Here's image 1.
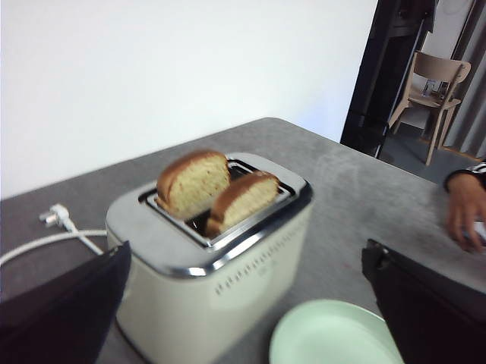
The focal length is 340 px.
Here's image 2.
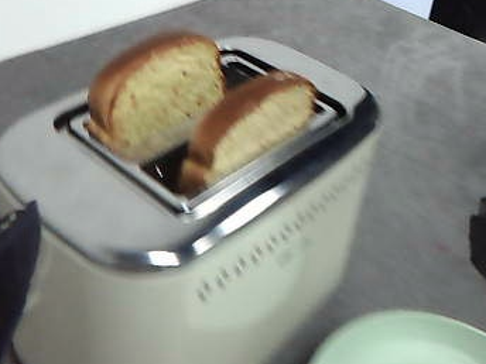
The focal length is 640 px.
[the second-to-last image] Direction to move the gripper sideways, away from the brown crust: right.
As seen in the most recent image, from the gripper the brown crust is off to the left.
